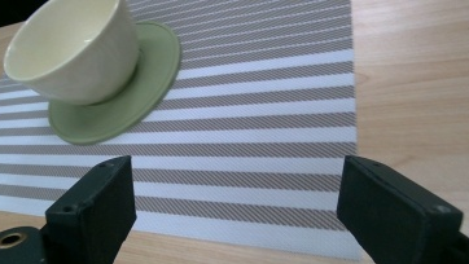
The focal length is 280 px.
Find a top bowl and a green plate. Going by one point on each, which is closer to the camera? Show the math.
Top bowl: at (96, 56), depth ≈ 21.8 cm
Green plate: at (84, 124), depth ≈ 27.0 cm
Comparison: 21.8 < 27.0
Closer: top bowl
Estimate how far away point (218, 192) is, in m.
0.193
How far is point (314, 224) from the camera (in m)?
0.162
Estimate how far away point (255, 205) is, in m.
0.179
